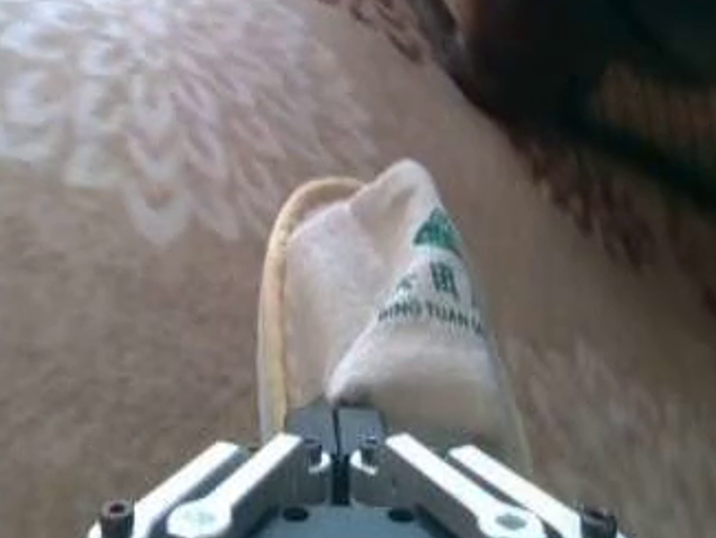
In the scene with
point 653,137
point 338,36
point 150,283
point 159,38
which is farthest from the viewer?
point 653,137

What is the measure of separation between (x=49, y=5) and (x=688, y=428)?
579 millimetres

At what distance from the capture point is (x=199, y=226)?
0.460 meters

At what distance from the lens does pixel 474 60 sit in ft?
2.842

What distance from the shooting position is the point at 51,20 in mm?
513

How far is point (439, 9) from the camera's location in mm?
1035

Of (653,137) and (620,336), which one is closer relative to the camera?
(620,336)

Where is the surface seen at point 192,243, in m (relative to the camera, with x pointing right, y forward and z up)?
(-0.105, 0.444, 0.012)

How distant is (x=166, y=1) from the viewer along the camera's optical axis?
0.627 m

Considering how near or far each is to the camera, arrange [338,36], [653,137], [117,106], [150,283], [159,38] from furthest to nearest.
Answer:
[653,137]
[338,36]
[159,38]
[117,106]
[150,283]

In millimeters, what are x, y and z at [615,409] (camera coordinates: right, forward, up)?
(200, 589, -81)

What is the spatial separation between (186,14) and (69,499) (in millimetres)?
411

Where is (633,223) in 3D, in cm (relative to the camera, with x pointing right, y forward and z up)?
(32.3, 87.7, 4.2)

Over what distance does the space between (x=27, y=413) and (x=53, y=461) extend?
0.88 inches

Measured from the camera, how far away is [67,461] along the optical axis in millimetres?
312

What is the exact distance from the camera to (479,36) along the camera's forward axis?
849 millimetres

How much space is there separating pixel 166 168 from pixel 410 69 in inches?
16.78

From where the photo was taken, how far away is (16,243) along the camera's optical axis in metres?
0.369

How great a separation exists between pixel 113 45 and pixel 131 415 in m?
0.278

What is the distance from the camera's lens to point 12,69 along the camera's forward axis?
1.491ft

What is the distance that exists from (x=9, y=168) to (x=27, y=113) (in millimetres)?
50

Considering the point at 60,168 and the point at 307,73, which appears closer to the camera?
the point at 60,168

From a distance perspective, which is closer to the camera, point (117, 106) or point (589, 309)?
point (117, 106)
